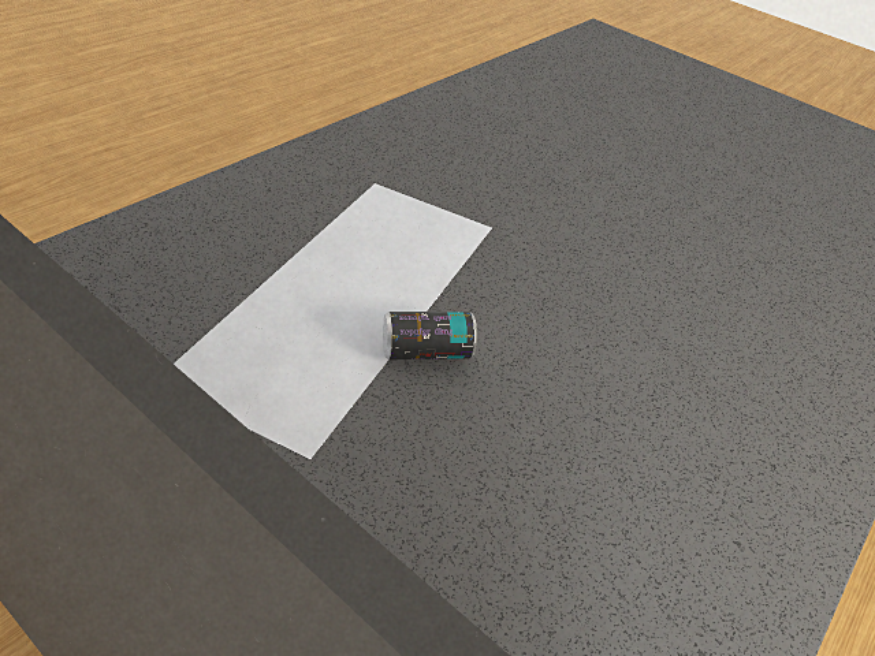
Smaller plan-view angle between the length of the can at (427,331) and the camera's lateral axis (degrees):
8
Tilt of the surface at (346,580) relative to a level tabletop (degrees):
0
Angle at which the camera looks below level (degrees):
43
